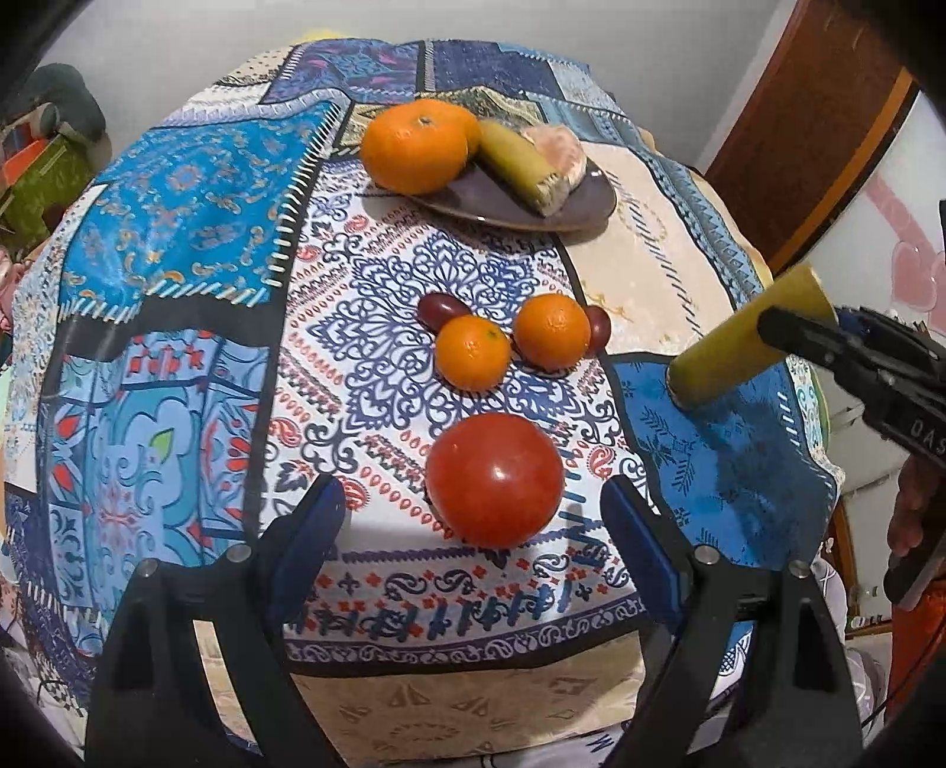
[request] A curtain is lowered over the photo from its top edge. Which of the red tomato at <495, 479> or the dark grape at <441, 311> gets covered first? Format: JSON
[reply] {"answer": "the dark grape"}
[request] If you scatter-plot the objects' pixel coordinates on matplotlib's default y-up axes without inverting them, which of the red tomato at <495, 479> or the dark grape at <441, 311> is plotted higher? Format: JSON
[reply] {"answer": "the red tomato"}
